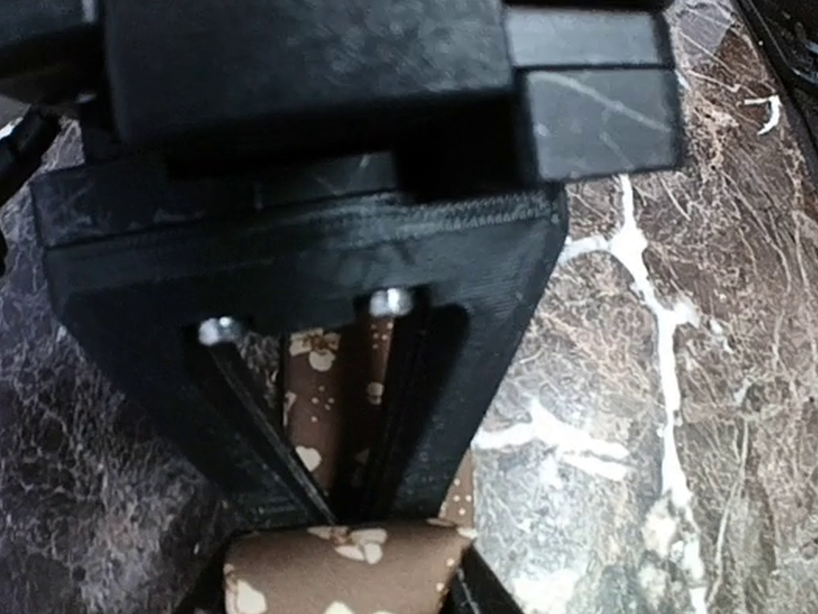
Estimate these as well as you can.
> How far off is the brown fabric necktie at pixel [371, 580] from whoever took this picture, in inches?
2.6 inches
